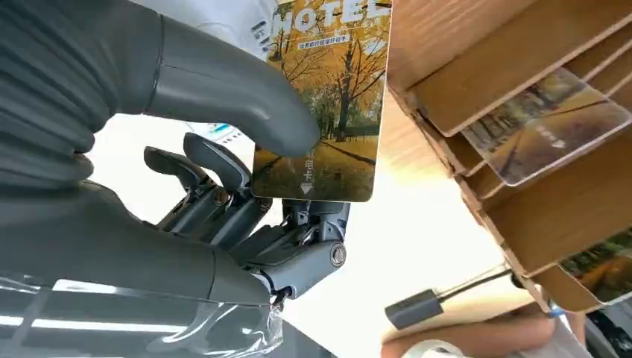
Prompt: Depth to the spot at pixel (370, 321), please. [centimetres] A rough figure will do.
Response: 46 cm

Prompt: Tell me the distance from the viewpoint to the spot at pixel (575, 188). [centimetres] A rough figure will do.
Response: 20 cm

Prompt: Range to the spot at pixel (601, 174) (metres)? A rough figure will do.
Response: 0.20 m

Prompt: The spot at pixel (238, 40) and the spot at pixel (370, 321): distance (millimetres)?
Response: 410 mm

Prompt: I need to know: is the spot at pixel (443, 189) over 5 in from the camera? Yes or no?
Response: yes

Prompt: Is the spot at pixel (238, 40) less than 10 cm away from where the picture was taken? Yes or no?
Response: no

